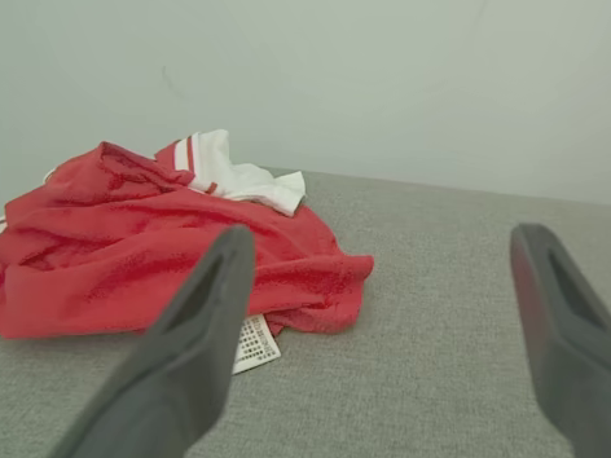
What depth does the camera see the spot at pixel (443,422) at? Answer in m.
0.270 metres
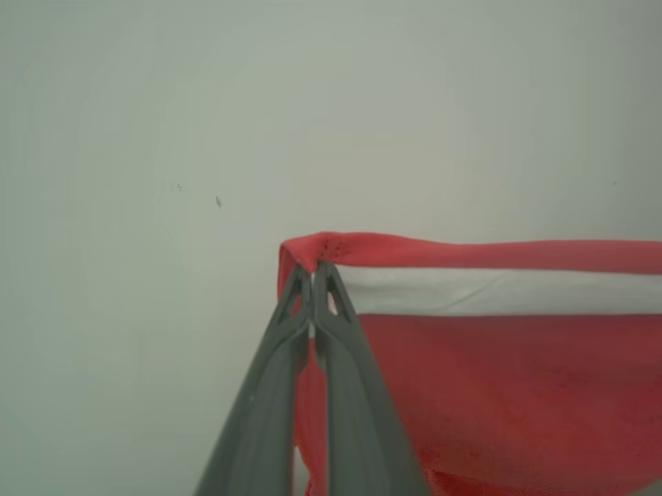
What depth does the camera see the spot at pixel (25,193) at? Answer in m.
0.222 metres
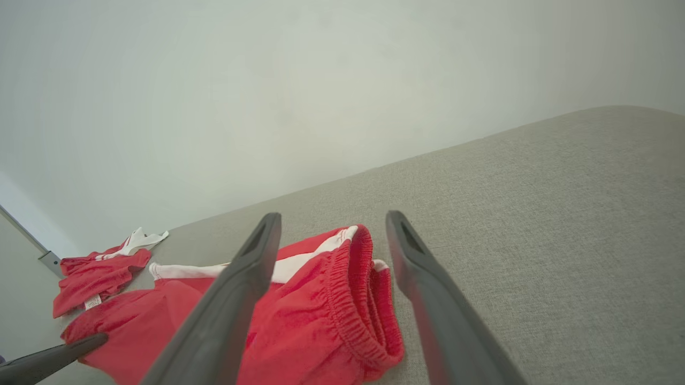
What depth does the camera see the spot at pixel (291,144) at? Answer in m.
0.646 metres
